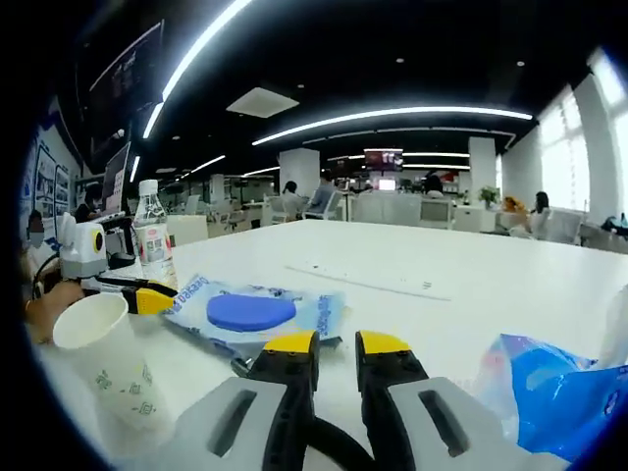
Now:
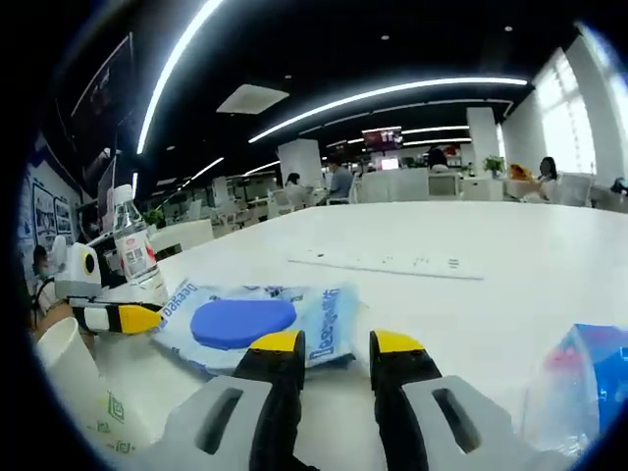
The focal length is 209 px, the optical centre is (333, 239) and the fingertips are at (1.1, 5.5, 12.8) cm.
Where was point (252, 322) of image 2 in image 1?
[263, 313]
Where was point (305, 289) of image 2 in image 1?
[304, 293]
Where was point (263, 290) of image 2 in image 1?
[267, 290]
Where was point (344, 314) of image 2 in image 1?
[335, 314]
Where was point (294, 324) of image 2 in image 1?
[295, 317]
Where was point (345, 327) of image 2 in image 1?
[336, 324]
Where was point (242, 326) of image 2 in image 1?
[255, 315]
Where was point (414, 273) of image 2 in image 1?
[393, 290]
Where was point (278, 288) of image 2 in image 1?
[280, 290]
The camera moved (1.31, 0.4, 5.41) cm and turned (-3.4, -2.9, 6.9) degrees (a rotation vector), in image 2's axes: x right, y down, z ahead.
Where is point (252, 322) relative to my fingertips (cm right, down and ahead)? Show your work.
Same point in image 1: (263, 313)
Lens distortion: too large to triangulate
Depth by eye ≈ 15.2 cm
Right of the camera ≈ -6.6 cm
Down from the camera ≈ 6.8 cm
From the fingertips = (right, down, depth) - fingertips = (-6.6, 6.8, 15.2) - (1.1, 5.5, 12.8) = (-7.7, 1.3, 2.4) cm
If I closed now, would that point be between the fingertips? no
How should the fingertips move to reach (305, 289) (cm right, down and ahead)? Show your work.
Same point in image 1: (304, 293)
Lens distortion: small
With the camera's turn undone = (304, 293) rotated by (3.4, 2.9, -6.9) degrees = (321, 282)
Shift in x = 321 - 305 = 16 px
Pixels from centre = 321 - 333 = -12 px
Depth = (focal length * move right - pixels from centre * move ahead) / shift = (209 * 1.31 - (-12) * 5.41) / 16 = (273.79 - (-64.92)) / 16 = 338.71 / 16 = 21.2 cm
Right of the camera ≈ -2.9 cm
Down from the camera ≈ 5.3 cm
From the fingertips = (right, down, depth) - fingertips = (-2.9, 5.3, 21.2) - (1.1, 5.5, 12.8) = (-4.0, -0.2, 8.4) cm
If I closed now, would that point be between the fingertips? no
